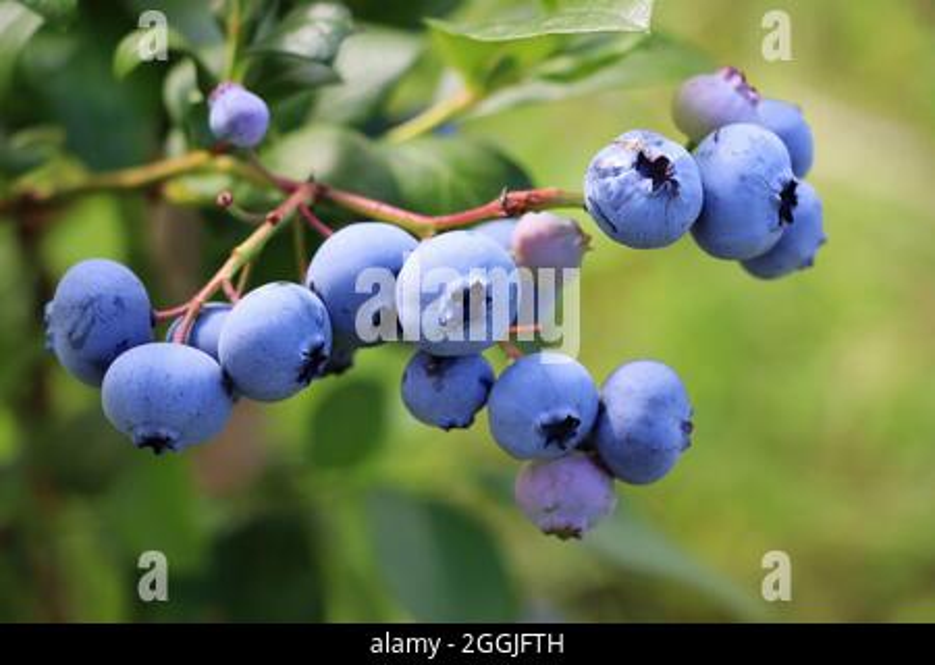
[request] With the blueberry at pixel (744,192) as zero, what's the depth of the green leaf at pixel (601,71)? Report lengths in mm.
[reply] 77 mm
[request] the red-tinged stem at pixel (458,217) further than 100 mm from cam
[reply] yes
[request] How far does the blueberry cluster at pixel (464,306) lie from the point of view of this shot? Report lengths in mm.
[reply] 229 mm
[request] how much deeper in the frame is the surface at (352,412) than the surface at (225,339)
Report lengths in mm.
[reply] 140 mm
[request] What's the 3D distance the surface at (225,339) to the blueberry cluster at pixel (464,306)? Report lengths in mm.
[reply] 27 mm
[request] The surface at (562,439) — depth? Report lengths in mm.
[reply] 239 mm
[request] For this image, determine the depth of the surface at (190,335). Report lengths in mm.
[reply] 243 mm
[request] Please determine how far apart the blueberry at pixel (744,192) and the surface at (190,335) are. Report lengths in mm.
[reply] 64 mm
